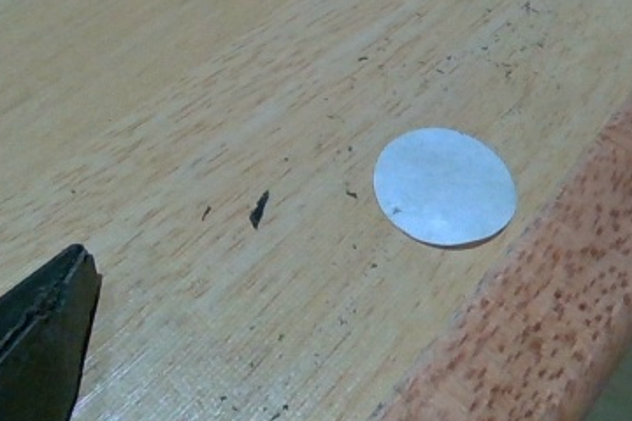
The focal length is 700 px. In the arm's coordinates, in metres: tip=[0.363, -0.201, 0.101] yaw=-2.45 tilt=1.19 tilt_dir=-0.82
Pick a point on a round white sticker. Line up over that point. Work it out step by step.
Round white sticker: pixel (446, 185)
Spot straight below the gripper: (377, 295)
Offset right in the picture ~ 0.013 m
Offset up in the picture ~ 0.020 m
Picture right, in the arm's axes = (cos(yaw), sin(yaw)) = (cos(-2.45), sin(-2.45)) = (-0.770, -0.638)
Picture up, in the arm's axes = (-sin(yaw), cos(yaw)) = (0.638, -0.770)
Move = offset right * picture right + offset up * picture up = 0.013 * (-0.770, -0.638) + 0.020 * (0.638, -0.770) = (0.003, -0.024) m
New position = tip + move = (0.363, -0.201) + (0.003, -0.024) = (0.366, -0.225) m
Length of the move = sqrt(0.003**2 + (-0.024)**2) = 0.024 m
Lined up already (within 0.02 m)? 0.024 >= 0.02, so no
